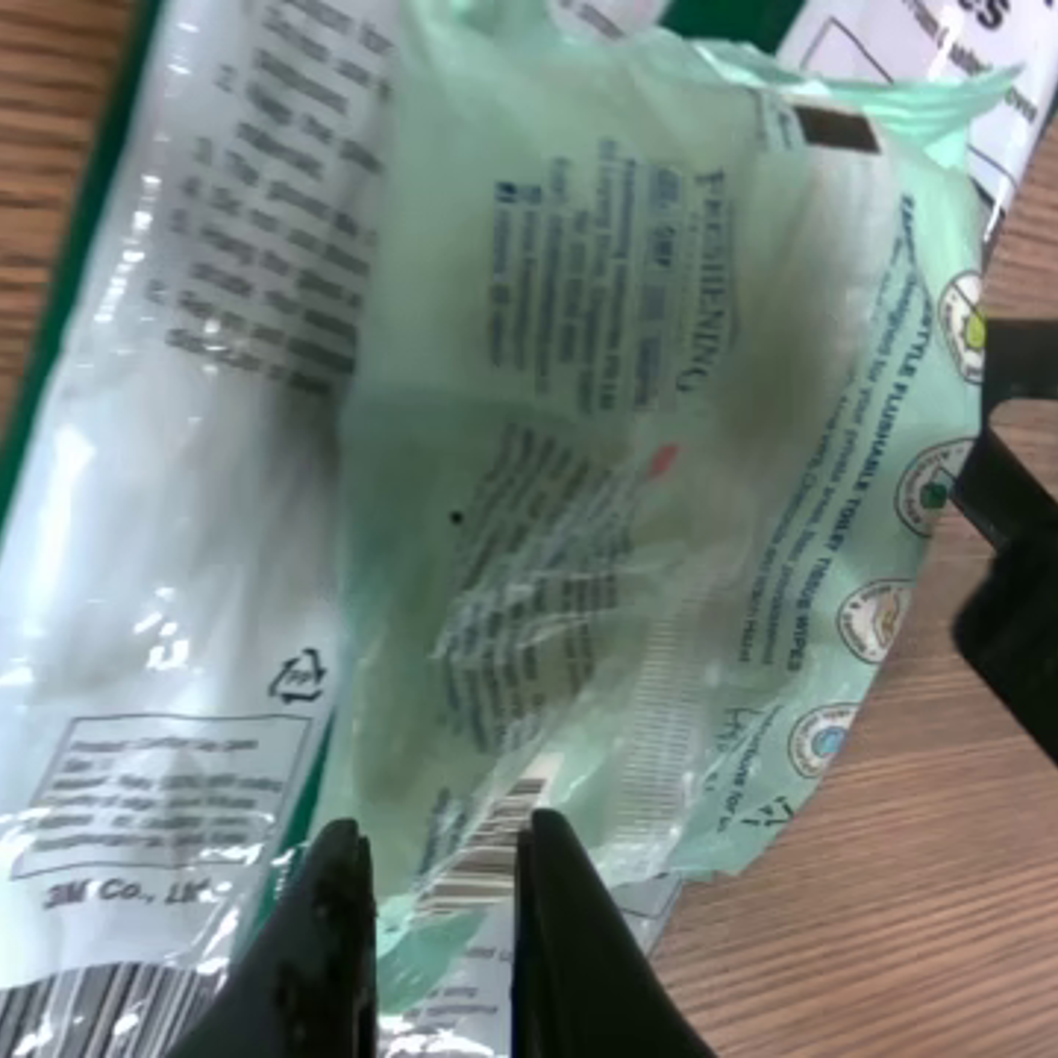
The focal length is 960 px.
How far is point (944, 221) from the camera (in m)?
0.109
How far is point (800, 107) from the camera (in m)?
0.107
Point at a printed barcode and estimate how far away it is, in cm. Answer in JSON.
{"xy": [104, 1012], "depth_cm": 14.1}
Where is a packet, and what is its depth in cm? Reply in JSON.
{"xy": [659, 412], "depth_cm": 11.3}
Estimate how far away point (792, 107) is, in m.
0.107
